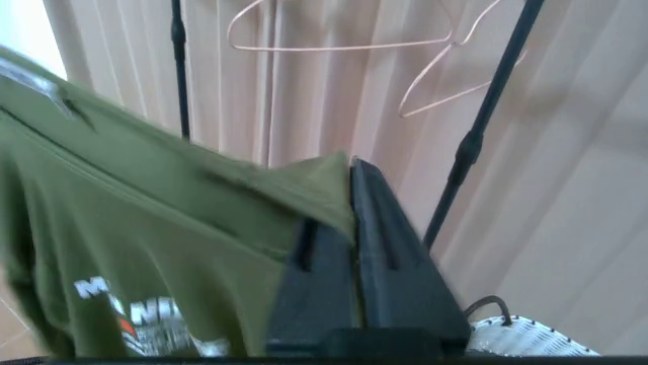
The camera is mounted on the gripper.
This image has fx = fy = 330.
Question: i need the depth for the spot at pixel 558,303
1: 76.5 cm
2: 228.2 cm
3: 132.1 cm
Answer: 1

Question: Work out how far the spot at pixel 558,303 is from the spot at pixel 561,319.
1: 9.7 cm
2: 6.5 cm
Answer: 2

Question: Tell me the distance between the camera and the spot at pixel 572,314.
1: 18.4 cm
2: 156.4 cm
3: 37.6 cm
4: 76.7 cm
Answer: 4

Question: Report the depth value at the spot at pixel 558,299.
1: 130.5 cm
2: 75.7 cm
3: 224.9 cm
Answer: 2

Question: If you measured straight from the spot at pixel 541,313 to the spot at pixel 484,278 with a ruler, what would you get?
1: 96.5 cm
2: 15.1 cm
3: 28.1 cm
4: 52.0 cm
Answer: 2

